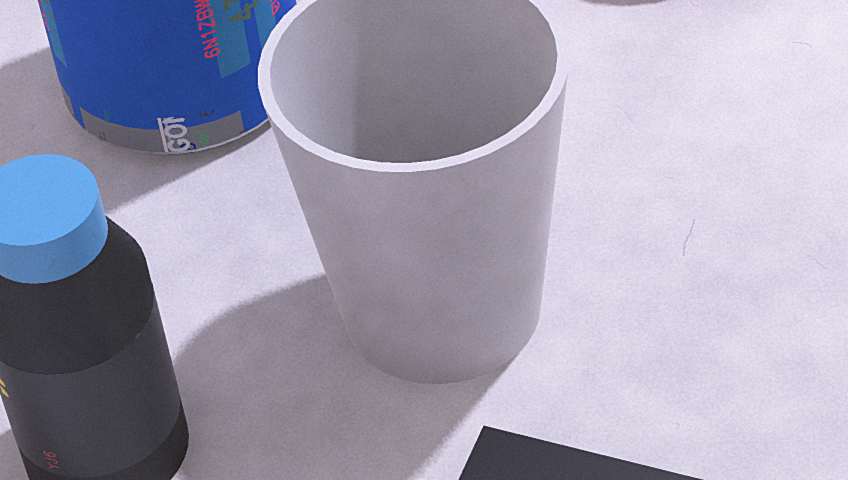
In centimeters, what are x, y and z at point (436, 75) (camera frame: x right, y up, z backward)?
(0.3, 4.3, -62.5)

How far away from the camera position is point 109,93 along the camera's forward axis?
26.69 inches

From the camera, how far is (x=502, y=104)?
62.2cm

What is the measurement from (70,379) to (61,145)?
0.491ft

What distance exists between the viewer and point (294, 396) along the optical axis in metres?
0.63

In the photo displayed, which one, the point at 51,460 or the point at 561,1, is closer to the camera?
the point at 51,460

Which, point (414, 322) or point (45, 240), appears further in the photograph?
point (414, 322)

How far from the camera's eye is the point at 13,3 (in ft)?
2.46

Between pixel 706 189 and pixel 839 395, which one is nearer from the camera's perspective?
pixel 839 395

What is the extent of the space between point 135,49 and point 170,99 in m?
0.02

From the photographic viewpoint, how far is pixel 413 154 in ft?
2.10

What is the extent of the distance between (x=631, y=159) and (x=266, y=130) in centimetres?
10.9

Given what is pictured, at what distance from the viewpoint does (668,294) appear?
642 millimetres

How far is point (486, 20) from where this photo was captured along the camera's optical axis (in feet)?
2.00

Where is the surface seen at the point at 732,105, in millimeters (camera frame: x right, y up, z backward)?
(90, 39, -691)

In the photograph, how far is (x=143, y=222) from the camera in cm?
67.8

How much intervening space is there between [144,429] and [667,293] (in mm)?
149

